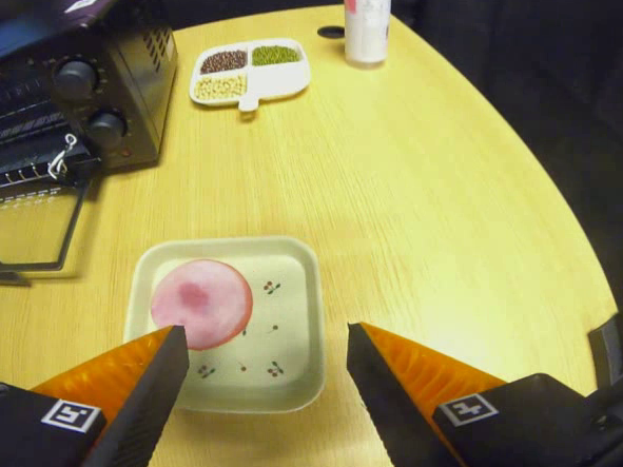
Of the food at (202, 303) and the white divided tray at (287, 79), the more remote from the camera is the white divided tray.
